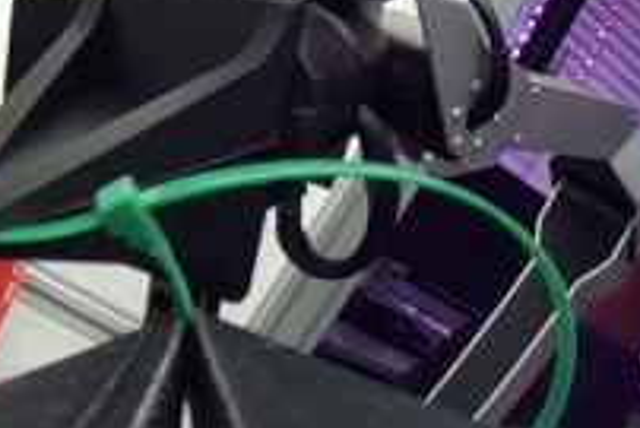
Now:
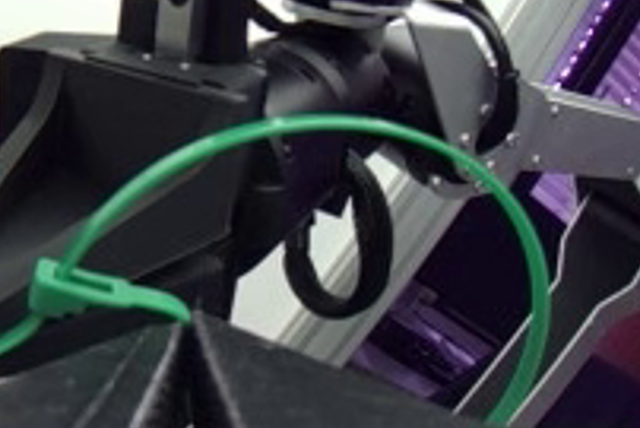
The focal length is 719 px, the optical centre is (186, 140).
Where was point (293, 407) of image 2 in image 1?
on the gripper
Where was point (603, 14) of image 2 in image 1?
out of view
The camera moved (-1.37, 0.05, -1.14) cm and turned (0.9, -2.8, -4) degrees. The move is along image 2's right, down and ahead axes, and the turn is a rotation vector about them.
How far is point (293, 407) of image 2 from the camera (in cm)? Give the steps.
Same point in image 1: it moves with the camera, so can't triangulate
Estimated depth: about 6.3 cm
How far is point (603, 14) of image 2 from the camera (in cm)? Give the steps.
Same point in image 1: out of view, so can't triangulate
Estimated depth: about 234.9 cm
